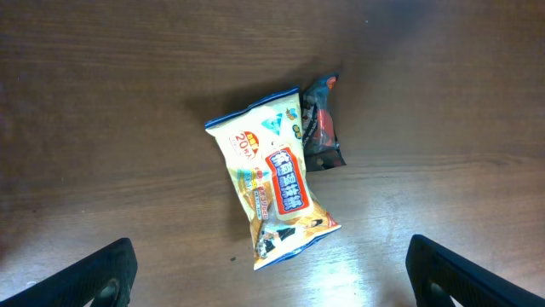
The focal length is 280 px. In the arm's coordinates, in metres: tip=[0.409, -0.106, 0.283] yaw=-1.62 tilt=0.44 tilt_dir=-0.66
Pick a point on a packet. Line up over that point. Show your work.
Packet: at (320, 144)
Going straight down, the gripper lands at: (216, 156)
Offset right in the image ≈ 0.140 m
Offset up in the image ≈ 0.019 m
Image right, in the arm's axes = (cos(yaw), sin(yaw)) = (cos(-1.62), sin(-1.62)) = (-0.049, -0.999)
Image up, in the arm's axes = (-sin(yaw), cos(yaw)) = (0.999, -0.049)
Move = offset right × image right + offset up × image up = 0.140 × (-0.049, -0.999) + 0.019 × (0.999, -0.049) = (0.012, -0.141) m
Goal = tip + move = (0.409, -0.106) + (0.012, -0.141) = (0.421, -0.247) m
Distance to move = √(0.012² + (-0.141)²) = 0.142 m
Lined up before moving (within 0.02 m)? 0.142 ≥ 0.02, so no
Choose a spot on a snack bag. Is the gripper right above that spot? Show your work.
Snack bag: at (258, 133)
Going straight down, the gripper lands at: (216, 156)
Offset right in the image ≈ 0.052 m
Offset up in the image ≈ 0.034 m
Image right, in the arm's axes = (cos(yaw), sin(yaw)) = (cos(-1.62), sin(-1.62)) = (-0.049, -0.999)
Image up, in the arm's axes = (-sin(yaw), cos(yaw)) = (0.999, -0.049)
Move = offset right × image right + offset up × image up = 0.052 × (-0.049, -0.999) + 0.034 × (0.999, -0.049) = (0.031, -0.054) m
Goal = tip + move = (0.409, -0.106) + (0.031, -0.054) = (0.440, -0.160) m
Distance to move = √(0.031² + (-0.054)²) = 0.062 m
Lined up (within 0.02 m)? 0.062 ≥ 0.02, so no
